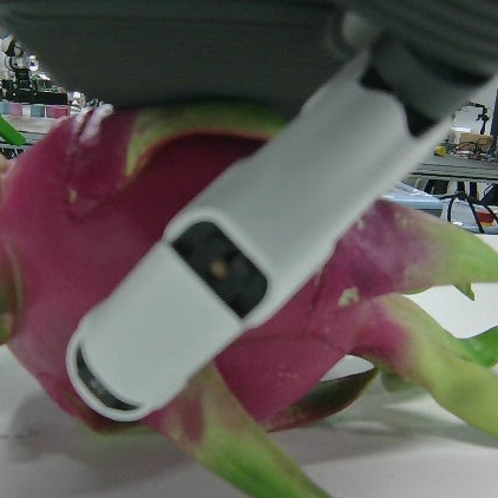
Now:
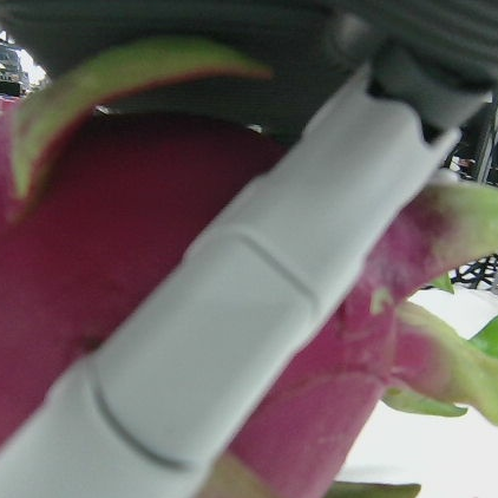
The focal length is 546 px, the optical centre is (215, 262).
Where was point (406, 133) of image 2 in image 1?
moved
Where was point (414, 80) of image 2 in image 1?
on the gripper
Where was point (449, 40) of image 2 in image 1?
on the gripper
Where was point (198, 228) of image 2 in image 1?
out of view
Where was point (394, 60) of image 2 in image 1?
on the gripper
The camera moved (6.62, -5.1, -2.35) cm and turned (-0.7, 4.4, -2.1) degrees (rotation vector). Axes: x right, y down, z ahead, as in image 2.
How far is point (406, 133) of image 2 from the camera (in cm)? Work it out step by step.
Match in image 1: it moved, so can't triangulate
Depth by eye ≈ 7.1 cm
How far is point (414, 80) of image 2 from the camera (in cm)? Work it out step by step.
Match in image 1: it moves with the camera, so can't triangulate
Depth by eye ≈ 6.9 cm
